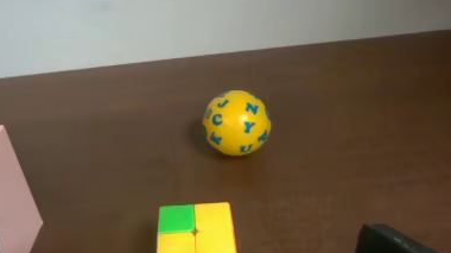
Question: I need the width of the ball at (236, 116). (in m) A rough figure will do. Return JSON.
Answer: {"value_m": 0.06}

